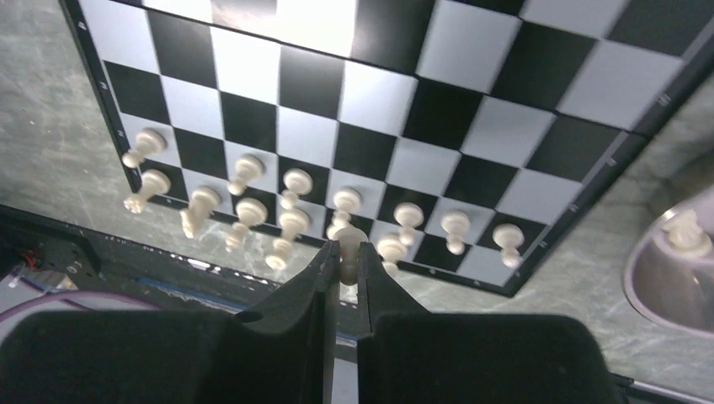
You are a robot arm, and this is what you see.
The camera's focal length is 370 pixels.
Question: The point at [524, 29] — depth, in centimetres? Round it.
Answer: 14 cm.

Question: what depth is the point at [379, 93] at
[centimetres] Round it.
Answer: 17 cm.

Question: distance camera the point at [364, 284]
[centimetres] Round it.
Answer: 9 cm.

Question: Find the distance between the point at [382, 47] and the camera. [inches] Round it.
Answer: 6 in.

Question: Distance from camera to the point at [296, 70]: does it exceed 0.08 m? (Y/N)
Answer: Y.

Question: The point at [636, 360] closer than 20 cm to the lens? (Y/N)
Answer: N.

